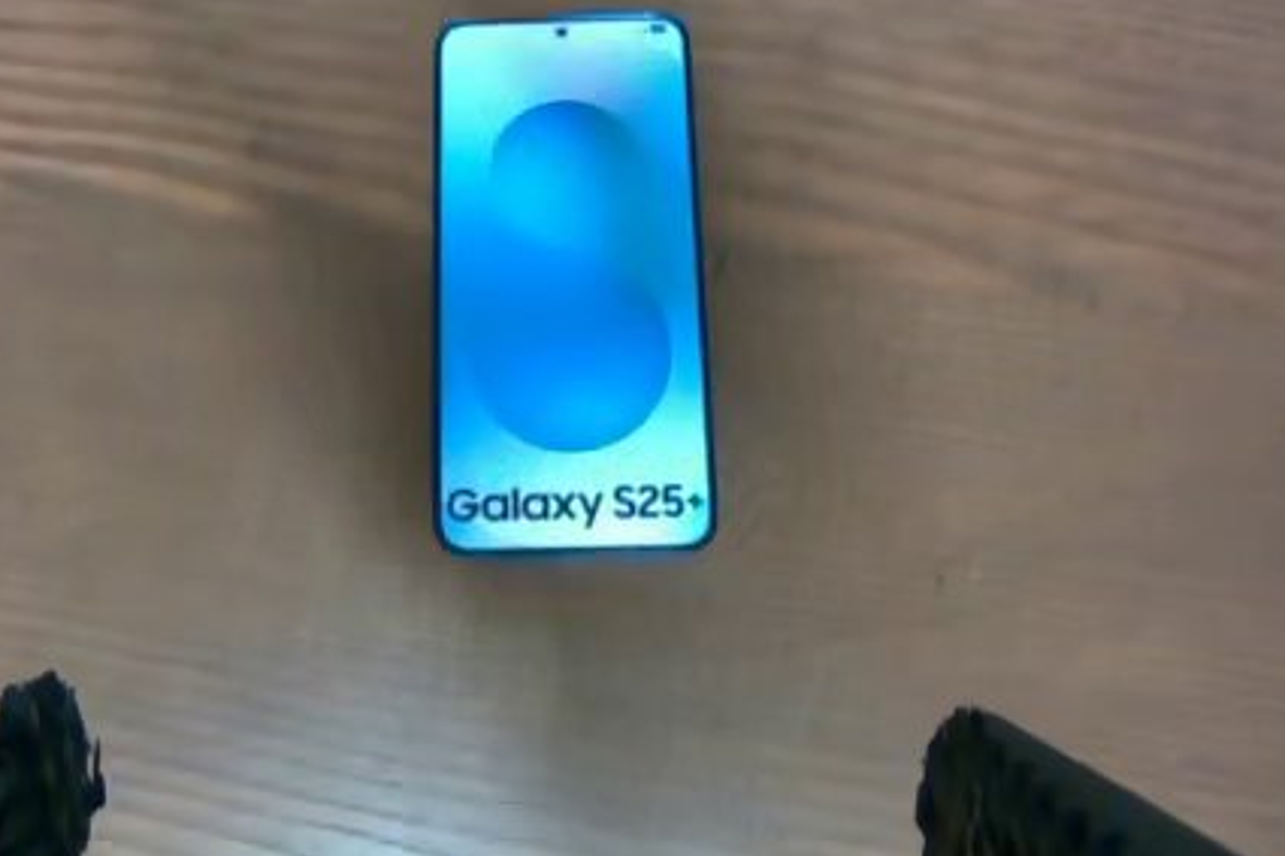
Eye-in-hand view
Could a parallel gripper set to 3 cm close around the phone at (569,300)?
No.
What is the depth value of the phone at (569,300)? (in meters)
About 0.270 m.
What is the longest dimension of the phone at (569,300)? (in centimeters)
About 15.3 cm.
